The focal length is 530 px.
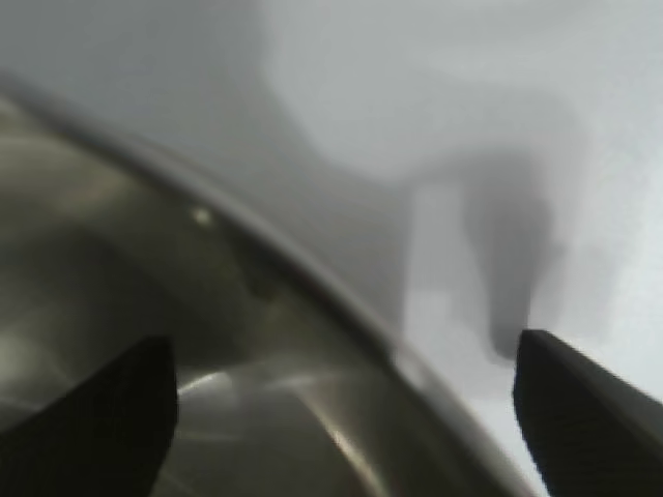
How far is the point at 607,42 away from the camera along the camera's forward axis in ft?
0.406

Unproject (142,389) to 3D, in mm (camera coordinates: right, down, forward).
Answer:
(-37, 30, 103)

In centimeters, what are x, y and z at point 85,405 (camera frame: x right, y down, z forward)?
(-4.1, 2.8, 8.8)

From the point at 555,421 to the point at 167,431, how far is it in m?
0.080

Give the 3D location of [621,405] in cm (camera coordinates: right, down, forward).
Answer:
(4.6, 2.7, 8.6)

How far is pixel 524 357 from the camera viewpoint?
116 millimetres

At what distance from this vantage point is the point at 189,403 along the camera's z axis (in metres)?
0.124

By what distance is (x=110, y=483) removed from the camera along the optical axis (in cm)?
9.1

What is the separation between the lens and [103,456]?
8.8 cm

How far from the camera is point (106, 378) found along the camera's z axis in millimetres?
97

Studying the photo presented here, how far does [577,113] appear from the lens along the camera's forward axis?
0.127m

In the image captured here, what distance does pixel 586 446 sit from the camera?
0.303ft

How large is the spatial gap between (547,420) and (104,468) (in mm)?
82

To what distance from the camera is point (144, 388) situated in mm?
104

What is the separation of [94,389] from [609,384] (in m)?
0.089
